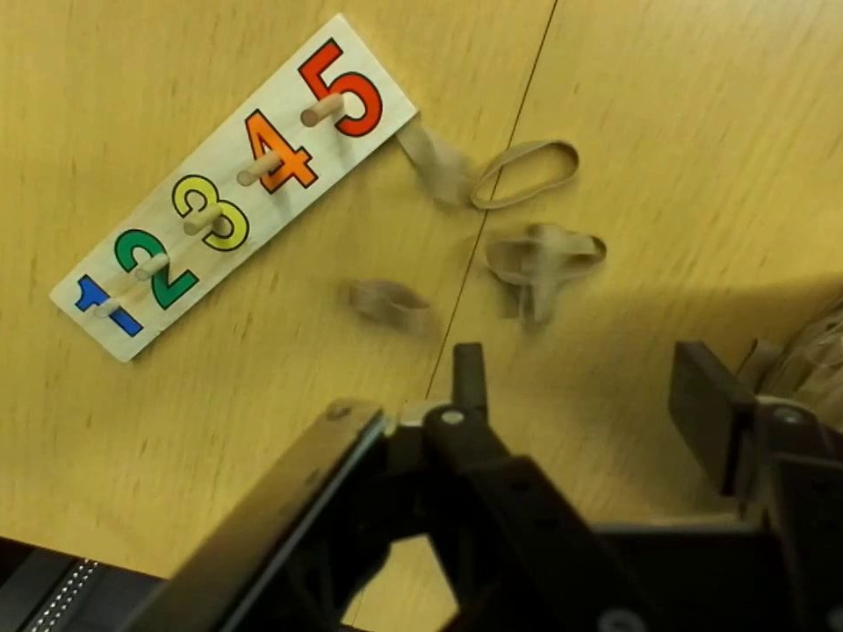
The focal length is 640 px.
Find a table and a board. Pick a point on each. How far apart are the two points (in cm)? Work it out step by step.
Table: at (657, 79), depth ≈ 29.1 cm
Board: at (368, 62), depth ≈ 28.5 cm
Difference in the image plane ≈ 13.0 cm
Depth difference = 29.1 - 28.5 = 0.6 cm
Total distance = sqrt(difference in the image plane^2 + depth difference^2) = sqrt(13.0^2 + 0.6^2) = 13.0 cm
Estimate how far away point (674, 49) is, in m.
0.28
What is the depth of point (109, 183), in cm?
32.4
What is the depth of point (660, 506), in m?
0.39
